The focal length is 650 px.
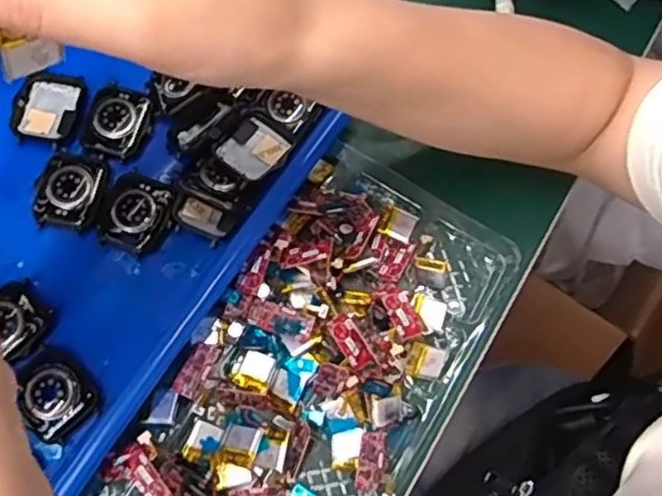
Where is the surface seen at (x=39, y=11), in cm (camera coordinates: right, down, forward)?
(-7.5, -6.0, 16.4)

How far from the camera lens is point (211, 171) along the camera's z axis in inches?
13.88

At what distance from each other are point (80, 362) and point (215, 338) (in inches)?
2.80

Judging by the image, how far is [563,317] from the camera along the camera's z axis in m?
0.788

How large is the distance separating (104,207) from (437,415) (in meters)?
0.217

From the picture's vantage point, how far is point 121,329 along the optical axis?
0.350 metres

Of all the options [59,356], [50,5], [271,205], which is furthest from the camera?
[271,205]

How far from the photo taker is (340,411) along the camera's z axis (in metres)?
0.342

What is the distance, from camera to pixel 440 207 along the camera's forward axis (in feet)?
1.248

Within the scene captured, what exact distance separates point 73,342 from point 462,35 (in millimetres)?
247

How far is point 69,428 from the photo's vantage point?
1.076ft

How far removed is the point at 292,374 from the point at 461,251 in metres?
0.123

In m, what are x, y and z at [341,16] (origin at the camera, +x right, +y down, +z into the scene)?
(0.004, -0.080, 0.222)

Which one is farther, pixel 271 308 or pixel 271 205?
pixel 271 205

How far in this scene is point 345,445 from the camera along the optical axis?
0.343m

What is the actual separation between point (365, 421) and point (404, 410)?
22 millimetres

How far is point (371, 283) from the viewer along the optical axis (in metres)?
0.366

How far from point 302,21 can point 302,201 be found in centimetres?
16.7

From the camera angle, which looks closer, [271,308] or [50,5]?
[50,5]

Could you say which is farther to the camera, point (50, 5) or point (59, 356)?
point (59, 356)

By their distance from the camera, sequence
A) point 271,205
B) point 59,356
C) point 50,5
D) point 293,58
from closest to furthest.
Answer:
point 50,5, point 293,58, point 59,356, point 271,205

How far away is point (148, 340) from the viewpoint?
0.354 m

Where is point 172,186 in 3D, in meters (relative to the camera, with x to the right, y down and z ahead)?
(-0.089, -0.035, 0.361)
